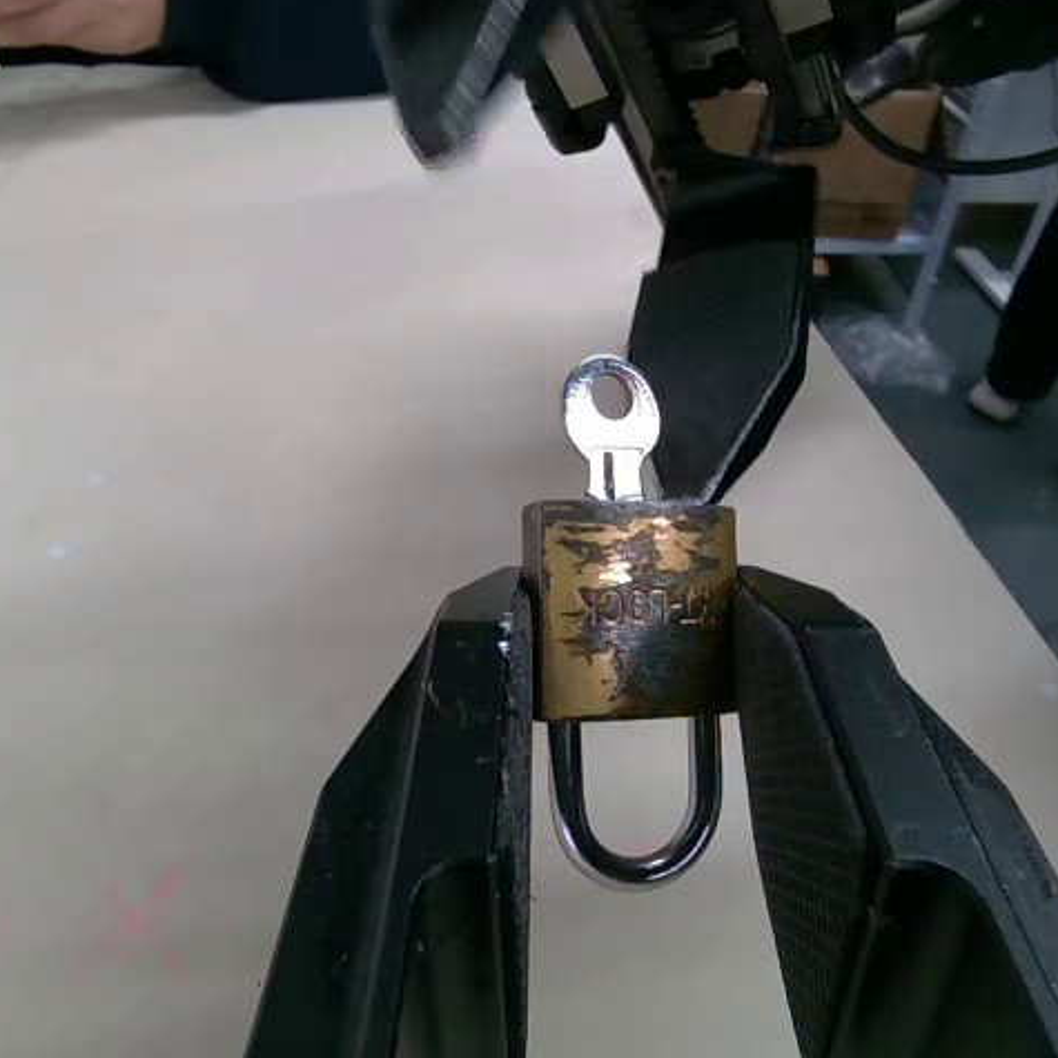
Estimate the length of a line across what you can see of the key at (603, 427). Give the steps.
Real size ≈ 1.1 cm
Opposite edges: (566, 427), (658, 427)
Apparent size = 658 - 566 = 92 px
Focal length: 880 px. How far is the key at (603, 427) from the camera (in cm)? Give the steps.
Distance = focal length * real size / apparent size = 880 * 1.1 / 92 = 10.5 cm
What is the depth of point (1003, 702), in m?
0.23
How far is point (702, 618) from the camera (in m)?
0.10
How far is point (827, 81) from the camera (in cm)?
13.6
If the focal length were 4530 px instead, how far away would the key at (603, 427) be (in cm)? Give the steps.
Distance = focal length * real size / apparent size = 4530 * 1.1 / 92 = 54.2 cm
